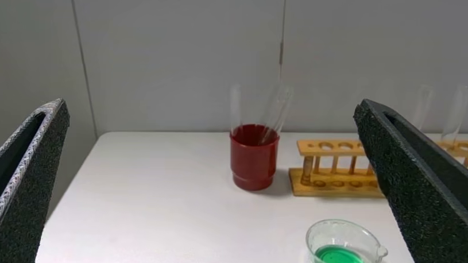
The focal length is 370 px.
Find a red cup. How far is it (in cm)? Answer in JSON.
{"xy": [251, 155], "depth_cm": 59.0}
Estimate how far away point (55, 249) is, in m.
0.53
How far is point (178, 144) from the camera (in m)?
0.76
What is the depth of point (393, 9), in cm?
65.9
